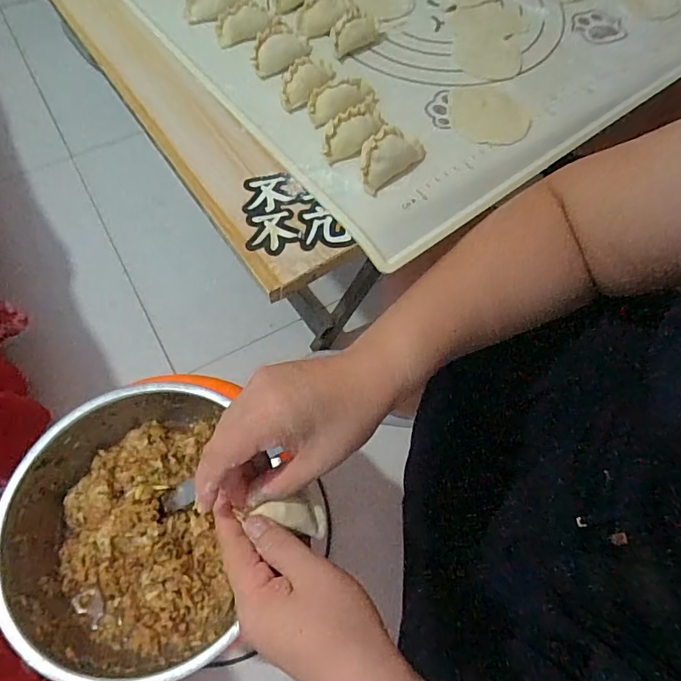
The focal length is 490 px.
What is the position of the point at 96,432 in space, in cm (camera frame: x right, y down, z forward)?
(-22.9, 8.7, 46.1)

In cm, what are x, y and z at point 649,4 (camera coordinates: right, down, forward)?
(29.3, -31.8, 46.6)

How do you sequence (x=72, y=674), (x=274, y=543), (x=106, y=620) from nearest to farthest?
(x=274, y=543) < (x=72, y=674) < (x=106, y=620)

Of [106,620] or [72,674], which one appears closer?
[72,674]

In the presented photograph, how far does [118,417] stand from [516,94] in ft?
1.497

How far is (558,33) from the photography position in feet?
1.480

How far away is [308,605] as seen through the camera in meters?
0.256

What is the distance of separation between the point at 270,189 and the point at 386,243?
0.095 metres

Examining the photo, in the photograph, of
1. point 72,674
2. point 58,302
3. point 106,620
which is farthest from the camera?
point 58,302

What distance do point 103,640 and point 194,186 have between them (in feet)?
1.223

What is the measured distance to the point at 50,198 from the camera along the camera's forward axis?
1.106 meters

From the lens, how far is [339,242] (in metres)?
0.342

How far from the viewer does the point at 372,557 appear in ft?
2.572

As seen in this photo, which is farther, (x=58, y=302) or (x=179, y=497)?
(x=58, y=302)

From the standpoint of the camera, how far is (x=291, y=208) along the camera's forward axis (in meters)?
0.354

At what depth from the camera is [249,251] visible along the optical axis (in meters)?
0.336

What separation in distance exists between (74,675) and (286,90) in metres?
0.463

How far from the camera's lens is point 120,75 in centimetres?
40.6

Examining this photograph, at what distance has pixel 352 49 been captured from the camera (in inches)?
16.73

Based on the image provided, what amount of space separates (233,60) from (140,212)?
697 millimetres

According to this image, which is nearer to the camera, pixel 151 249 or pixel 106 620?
pixel 106 620

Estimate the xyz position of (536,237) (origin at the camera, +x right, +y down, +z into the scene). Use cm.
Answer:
(13.7, -7.2, 34.3)

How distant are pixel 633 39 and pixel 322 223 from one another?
35.3 cm
